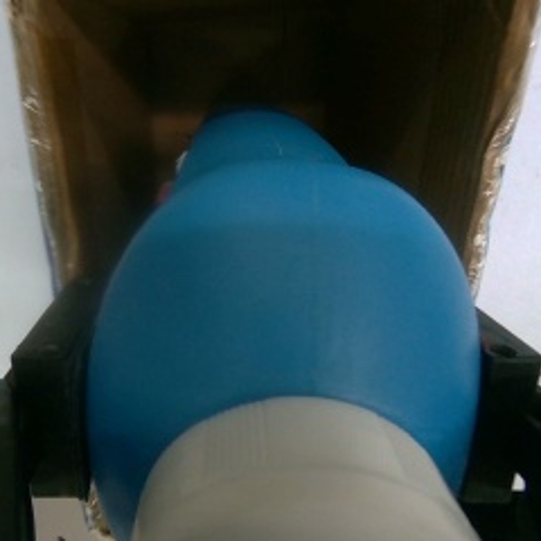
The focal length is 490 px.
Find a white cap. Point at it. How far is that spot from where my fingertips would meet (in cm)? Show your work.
Where the fingertips would meet: at (245, 303), depth ~ 11.4 cm
White cap: at (294, 467), depth ~ 5.0 cm
Ahead = object depth - fingertip depth = 5.0 - 11.4 = -6.4 cm
Right of the fingertips ~ 0.0 cm
Down from the fingertips ~ 1.3 cm
Straight-line distance = sqrt(ahead**2 + right**2 + down**2) = sqrt((-6.4)**2 + 0.0**2 + 1.3**2) = 6.5 cm
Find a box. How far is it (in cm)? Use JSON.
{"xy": [397, 73], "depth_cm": 15.3}
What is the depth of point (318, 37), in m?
0.240
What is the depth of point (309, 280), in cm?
6.5
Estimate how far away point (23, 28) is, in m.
0.094
